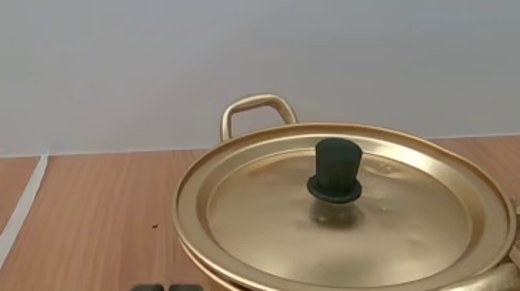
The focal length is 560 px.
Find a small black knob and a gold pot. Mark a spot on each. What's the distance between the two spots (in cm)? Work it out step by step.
Small black knob: at (336, 186), depth ~ 27.9 cm
Gold pot: at (342, 240), depth ~ 25.7 cm
Offset across the image ~ 2.4 cm
Depth offset = 27.9 - 25.7 = 2.2 cm
Straight-line distance = sqrt(offset across the image**2 + depth offset**2) = sqrt(2.4**2 + 2.2**2) = 3.3 cm
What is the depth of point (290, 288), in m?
0.231
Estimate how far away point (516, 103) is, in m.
0.490
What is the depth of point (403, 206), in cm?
28.0
